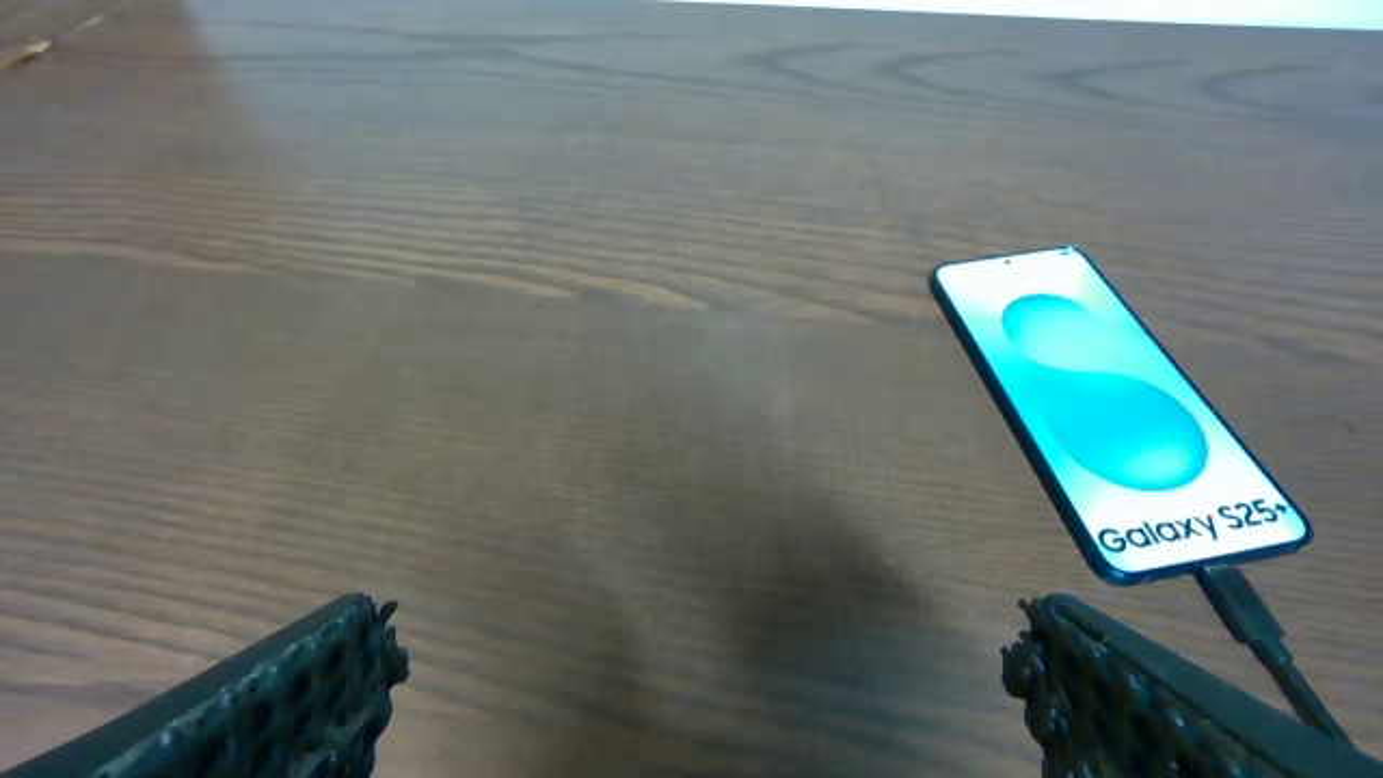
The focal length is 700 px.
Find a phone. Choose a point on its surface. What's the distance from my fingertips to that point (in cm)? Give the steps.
Where the fingertips would meet: at (689, 639), depth ≈ 9.5 cm
Phone: at (1174, 506), depth ≈ 23.6 cm
Forward = object depth - fingertip depth = 23.6 - 9.5 = 14.1 cm
Right of the fingertips ≈ 16.3 cm
Down from the fingertips ≈ 0.6 cm
Straight-line distance = √(forward² + right² + down²) = √(14.1² + 16.3² + 0.6²) = 21.6 cm
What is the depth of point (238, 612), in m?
0.224
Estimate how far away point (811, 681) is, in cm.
20.8
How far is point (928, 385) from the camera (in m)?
0.283
